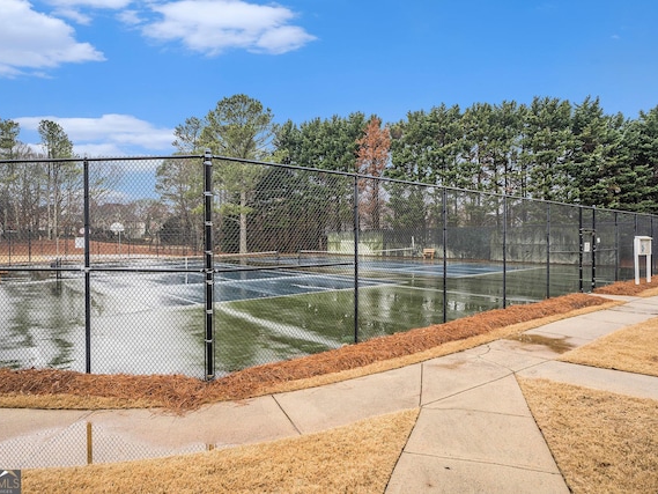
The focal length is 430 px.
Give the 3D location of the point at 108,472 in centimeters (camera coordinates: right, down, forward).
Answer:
(-147, 149, 282)

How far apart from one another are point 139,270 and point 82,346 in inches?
120

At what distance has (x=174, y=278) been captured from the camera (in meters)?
17.7

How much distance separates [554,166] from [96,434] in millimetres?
32375

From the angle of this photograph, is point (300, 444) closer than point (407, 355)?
Yes

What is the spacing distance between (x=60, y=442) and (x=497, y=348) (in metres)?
5.38

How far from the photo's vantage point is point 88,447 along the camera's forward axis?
10.5ft

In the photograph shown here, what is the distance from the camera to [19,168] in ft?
28.8

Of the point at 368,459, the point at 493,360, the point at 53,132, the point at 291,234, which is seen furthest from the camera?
the point at 53,132

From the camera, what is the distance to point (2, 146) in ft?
112

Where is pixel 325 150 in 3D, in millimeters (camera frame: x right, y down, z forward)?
(-340, -8795, 39410)

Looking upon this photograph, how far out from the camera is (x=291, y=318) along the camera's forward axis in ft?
29.1

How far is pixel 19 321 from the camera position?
865 cm

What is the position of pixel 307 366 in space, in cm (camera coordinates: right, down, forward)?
(-26, 141, 510)

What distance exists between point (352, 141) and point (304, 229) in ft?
105

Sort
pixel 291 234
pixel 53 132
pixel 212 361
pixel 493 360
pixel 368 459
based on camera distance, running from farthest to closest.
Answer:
pixel 53 132 → pixel 291 234 → pixel 493 360 → pixel 212 361 → pixel 368 459

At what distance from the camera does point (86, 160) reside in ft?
15.0

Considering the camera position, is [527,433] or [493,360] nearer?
[527,433]

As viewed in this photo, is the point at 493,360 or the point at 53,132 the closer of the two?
the point at 493,360

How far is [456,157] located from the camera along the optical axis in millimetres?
34619

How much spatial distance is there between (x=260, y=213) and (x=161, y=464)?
5280 millimetres

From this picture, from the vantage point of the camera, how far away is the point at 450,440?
3366mm

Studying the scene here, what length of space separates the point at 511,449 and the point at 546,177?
3062 centimetres
